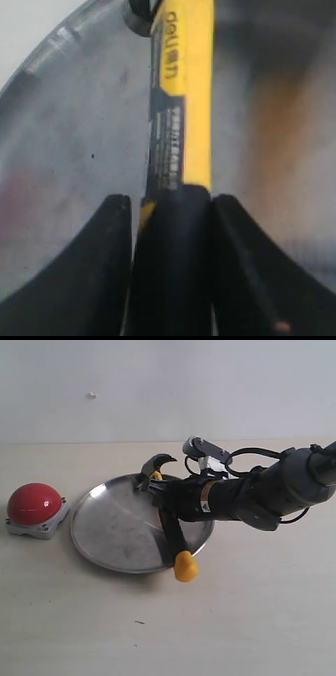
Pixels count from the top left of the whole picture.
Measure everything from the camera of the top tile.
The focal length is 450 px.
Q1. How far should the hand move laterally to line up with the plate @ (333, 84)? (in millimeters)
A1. Right: 56 millimeters

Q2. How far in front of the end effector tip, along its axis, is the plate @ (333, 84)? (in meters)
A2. 0.045 meters

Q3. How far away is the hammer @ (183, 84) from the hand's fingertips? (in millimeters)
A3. 40 millimeters

